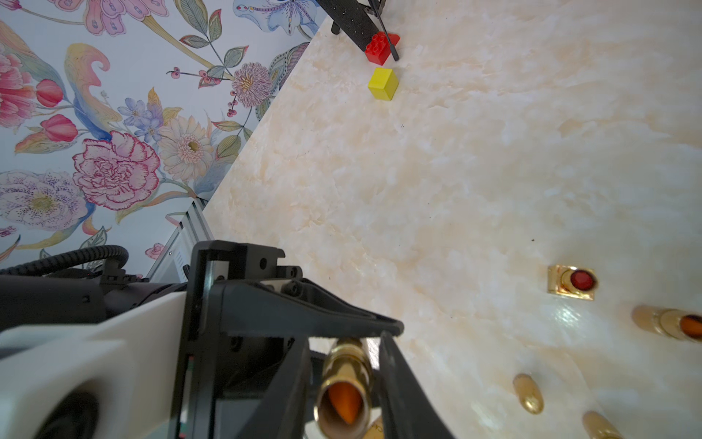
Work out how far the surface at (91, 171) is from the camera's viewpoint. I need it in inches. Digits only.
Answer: 17.7
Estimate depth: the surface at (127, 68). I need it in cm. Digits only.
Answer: 41.0
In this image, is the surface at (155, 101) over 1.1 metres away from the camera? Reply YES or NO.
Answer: NO
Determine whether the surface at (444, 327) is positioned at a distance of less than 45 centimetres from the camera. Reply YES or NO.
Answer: YES
